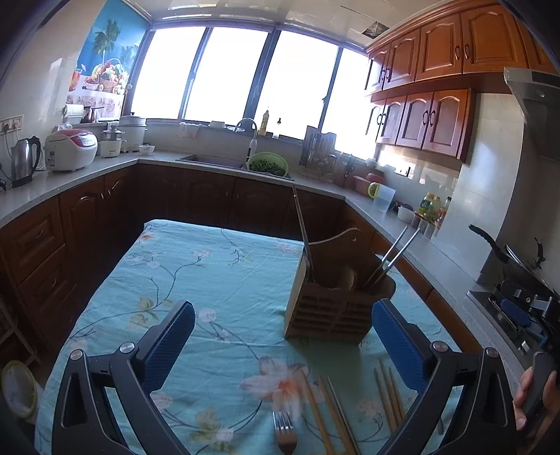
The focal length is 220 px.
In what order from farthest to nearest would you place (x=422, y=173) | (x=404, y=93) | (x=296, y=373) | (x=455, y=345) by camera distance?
(x=422, y=173)
(x=404, y=93)
(x=455, y=345)
(x=296, y=373)

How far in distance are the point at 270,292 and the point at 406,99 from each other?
1.618 m

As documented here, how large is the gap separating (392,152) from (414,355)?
2.220m

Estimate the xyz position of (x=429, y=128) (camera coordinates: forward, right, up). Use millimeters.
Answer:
(951, 862, 653)

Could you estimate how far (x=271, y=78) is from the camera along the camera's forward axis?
1.628 metres

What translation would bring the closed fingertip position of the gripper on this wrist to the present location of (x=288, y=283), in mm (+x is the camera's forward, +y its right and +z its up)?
(360, 9, -67)

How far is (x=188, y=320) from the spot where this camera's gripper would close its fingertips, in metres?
0.061

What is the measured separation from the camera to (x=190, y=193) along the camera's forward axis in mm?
1313

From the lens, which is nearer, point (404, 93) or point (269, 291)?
point (269, 291)

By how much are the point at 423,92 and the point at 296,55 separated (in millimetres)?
1265

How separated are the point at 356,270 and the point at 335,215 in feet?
3.907

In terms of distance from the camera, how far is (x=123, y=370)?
0.046m

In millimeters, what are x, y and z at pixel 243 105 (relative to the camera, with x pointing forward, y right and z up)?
(1727, -380, 1241)

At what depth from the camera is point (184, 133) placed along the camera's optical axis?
63.34 inches

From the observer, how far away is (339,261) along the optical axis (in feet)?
1.136

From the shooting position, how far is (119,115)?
54.27 inches

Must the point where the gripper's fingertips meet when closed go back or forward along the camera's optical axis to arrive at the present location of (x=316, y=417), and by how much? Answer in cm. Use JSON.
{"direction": "forward", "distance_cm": 8.7}

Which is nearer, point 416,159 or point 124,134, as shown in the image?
point 124,134

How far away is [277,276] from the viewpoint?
504 mm

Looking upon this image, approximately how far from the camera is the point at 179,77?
1487 mm

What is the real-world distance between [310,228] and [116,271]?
1.288 m

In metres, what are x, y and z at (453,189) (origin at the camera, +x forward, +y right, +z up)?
(1.050, 1.074, 0.316)

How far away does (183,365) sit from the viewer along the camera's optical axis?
0.247 m

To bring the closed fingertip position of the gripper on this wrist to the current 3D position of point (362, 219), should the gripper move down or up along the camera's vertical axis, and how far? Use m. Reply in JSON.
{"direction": "up", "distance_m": 0.144}

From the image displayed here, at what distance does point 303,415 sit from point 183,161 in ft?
4.731

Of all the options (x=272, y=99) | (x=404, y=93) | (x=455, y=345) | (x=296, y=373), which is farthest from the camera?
(x=272, y=99)

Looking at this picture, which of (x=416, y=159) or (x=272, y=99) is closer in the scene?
(x=416, y=159)
